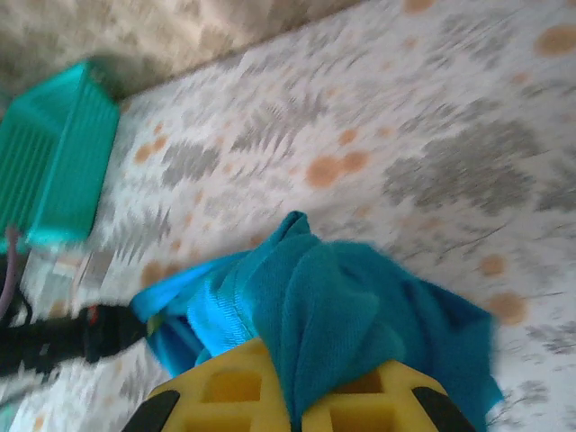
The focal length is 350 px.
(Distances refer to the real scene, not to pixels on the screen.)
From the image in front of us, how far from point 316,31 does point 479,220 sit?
37.7cm

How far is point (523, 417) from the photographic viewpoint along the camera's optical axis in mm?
271

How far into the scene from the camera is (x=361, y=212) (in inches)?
15.58

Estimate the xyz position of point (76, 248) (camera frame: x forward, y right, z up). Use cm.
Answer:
(62.2, -38.2, -5.9)

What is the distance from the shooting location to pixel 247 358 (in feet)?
0.246

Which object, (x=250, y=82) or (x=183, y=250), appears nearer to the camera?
(x=183, y=250)

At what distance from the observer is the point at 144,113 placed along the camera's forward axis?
0.678m

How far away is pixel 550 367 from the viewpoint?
0.900 feet

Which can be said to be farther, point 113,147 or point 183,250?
point 113,147

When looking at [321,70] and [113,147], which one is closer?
[321,70]

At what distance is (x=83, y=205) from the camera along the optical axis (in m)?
0.604

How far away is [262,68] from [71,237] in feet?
1.390

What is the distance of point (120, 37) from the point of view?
606 mm

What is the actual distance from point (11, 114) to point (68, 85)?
6.55 inches

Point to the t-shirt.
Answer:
[342, 306]

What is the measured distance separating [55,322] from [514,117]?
52.8cm

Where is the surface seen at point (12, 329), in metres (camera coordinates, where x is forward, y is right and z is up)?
(0.346, -0.277, -0.114)

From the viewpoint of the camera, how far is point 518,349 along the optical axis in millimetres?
287
